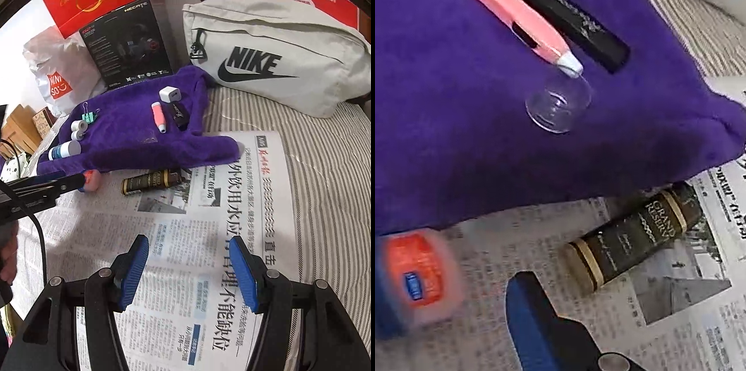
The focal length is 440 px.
<question>Check if the spot at (499,330) is closer to camera than the small jar at (412,280).</question>
<answer>No</answer>
<question>So how far is the spot at (571,65) from the small jar at (412,280) in cm?</question>
<answer>I get 14 cm.</answer>
<question>I want to know how far the spot at (407,155) is from the camera. (Unit: cm)</question>
<answer>About 17 cm from the camera.</answer>
<question>What distance is the spot at (707,187) from the camera at in cm?</question>
<answer>Its depth is about 23 cm.</answer>
<question>Find the real distance, not the image one, between the spot at (569,283) and the spot at (452,354). (Unit: cm)</question>
<answer>About 6 cm.</answer>
<question>Of the spot at (409,113) and the spot at (571,65), which sits deeper in the scene?</question>
<answer>The spot at (571,65) is farther.</answer>
<question>Farther one, the spot at (569,283) or the spot at (452,354)?</question>
<answer>The spot at (569,283) sits farther back.</answer>
<question>how far the spot at (409,113) from the spot at (499,330)
(Unit: cm)</question>
<answer>roughly 10 cm</answer>
